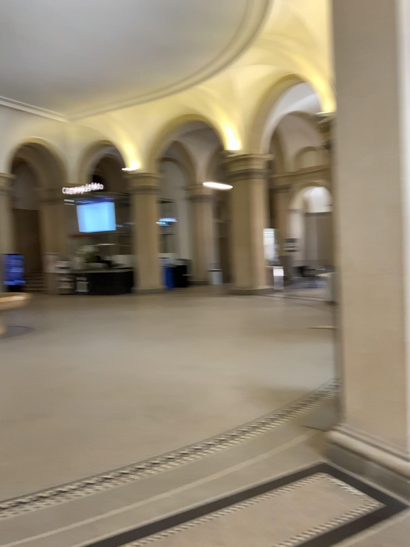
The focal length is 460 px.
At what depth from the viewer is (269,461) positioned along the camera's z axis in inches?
127

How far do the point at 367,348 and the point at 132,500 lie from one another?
1.78 m

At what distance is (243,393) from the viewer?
4770mm

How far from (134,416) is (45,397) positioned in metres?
1.24

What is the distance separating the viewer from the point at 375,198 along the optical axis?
112 inches

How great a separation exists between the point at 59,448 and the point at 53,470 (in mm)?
361

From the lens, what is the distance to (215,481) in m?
3.00

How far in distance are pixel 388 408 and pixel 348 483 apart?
1.81 feet

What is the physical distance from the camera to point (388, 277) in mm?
2797

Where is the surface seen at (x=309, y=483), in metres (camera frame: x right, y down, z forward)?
(0.67, 1.35, 2.92)

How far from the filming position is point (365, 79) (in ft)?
9.38

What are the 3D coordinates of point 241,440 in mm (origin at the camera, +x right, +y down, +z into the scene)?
(281, 1335, 3619)

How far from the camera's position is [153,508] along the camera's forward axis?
2721mm

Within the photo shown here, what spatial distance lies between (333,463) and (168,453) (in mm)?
1202

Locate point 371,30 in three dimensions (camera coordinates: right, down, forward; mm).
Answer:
(1016, -1482, 2795)

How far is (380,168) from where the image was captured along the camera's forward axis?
2.81 meters

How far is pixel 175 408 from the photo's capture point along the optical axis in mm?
4438
